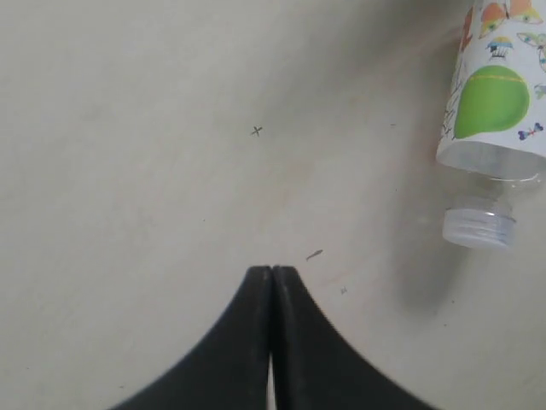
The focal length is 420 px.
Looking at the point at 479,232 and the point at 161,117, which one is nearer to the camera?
the point at 479,232

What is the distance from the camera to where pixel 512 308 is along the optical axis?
0.934 ft

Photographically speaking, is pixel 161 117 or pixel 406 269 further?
pixel 161 117

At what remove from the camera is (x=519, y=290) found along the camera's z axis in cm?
28.7

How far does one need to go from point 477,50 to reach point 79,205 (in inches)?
12.03

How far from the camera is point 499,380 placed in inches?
10.88

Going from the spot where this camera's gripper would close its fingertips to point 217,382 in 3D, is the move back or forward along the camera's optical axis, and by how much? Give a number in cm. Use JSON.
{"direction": "back", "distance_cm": 5.5}

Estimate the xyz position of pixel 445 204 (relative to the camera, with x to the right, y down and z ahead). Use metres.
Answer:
(0.125, 0.013, 0.304)

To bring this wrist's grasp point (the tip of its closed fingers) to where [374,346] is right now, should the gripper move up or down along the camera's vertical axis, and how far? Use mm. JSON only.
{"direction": "down", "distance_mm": 77}

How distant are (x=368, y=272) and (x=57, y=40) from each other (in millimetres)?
322

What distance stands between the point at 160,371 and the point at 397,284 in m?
0.178

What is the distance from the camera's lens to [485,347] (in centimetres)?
28.1

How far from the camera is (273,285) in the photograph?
0.103 meters

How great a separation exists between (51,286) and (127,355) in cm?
7.9

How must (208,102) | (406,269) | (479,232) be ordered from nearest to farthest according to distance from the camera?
(479,232), (406,269), (208,102)

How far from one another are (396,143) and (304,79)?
0.286ft

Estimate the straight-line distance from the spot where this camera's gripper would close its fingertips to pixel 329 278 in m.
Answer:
0.189

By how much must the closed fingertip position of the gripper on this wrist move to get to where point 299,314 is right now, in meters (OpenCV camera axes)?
(0.004, -0.005, -0.031)

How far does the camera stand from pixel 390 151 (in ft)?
1.037

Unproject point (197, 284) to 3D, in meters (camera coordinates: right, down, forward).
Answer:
(-0.054, 0.073, 0.309)

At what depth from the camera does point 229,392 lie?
6.2 centimetres

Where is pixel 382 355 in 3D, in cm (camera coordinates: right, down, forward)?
(7.5, 11.5, 28.7)

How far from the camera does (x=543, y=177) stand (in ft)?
0.987

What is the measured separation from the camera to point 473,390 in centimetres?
27.7

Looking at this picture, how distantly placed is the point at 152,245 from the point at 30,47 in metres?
0.208

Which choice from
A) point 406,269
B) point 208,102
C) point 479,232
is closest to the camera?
point 479,232
